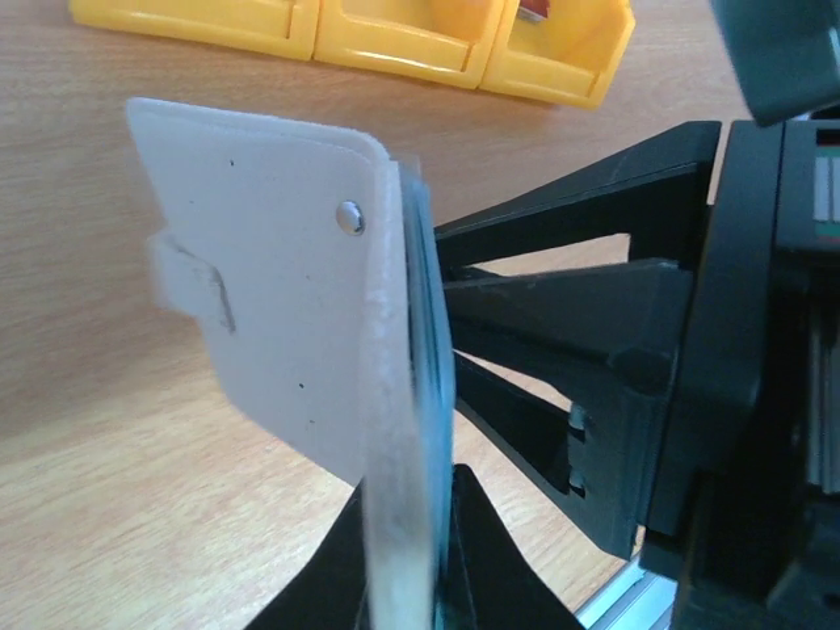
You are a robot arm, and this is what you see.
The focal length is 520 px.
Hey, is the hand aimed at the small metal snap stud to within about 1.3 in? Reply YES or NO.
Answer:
NO
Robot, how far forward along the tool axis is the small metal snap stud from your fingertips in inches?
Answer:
0.7 in
